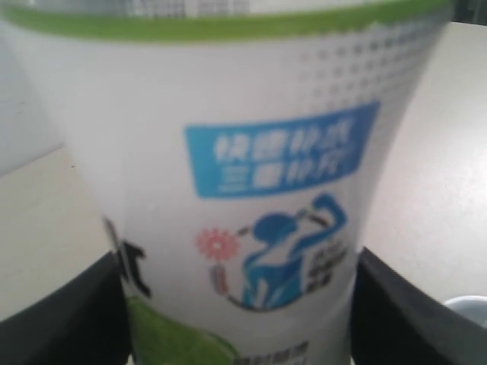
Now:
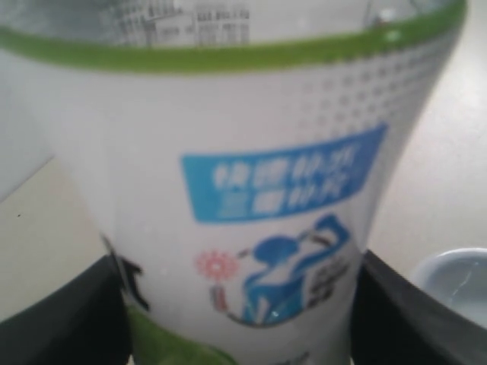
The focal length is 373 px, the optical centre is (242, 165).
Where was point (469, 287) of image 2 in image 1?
out of view
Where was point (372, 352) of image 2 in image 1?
on the gripper
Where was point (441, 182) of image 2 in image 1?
out of view
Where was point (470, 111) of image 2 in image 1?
out of view
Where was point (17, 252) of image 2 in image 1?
[72, 200]
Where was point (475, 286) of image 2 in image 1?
out of view
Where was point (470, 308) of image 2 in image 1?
out of view
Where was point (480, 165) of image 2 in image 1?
out of view
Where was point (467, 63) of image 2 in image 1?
out of view
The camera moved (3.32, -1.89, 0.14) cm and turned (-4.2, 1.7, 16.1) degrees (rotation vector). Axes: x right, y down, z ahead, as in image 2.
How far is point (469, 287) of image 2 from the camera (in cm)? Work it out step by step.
In image 1: out of view, so can't triangulate
Estimated depth ≈ 15.1 cm
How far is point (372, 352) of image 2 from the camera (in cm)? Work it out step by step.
In image 1: it moves with the camera, so can't triangulate
Estimated depth ≈ 8.2 cm
